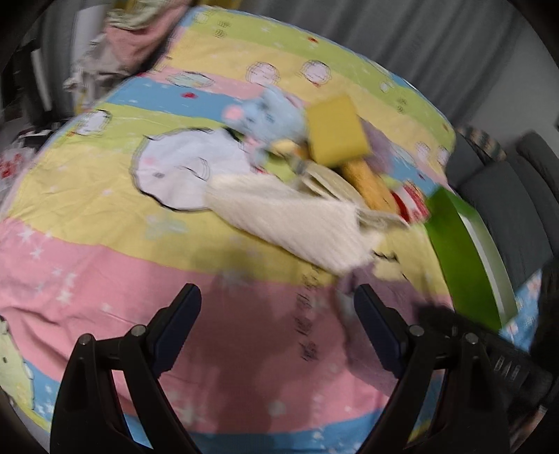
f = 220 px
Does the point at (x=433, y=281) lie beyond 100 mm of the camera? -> Yes
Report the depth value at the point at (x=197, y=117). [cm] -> 27.7 cm
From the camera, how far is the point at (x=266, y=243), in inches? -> 7.8 in
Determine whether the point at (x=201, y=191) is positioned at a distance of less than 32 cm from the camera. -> Yes
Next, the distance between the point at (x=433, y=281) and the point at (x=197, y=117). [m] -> 0.430 m
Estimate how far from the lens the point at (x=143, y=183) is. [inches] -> 7.2 in
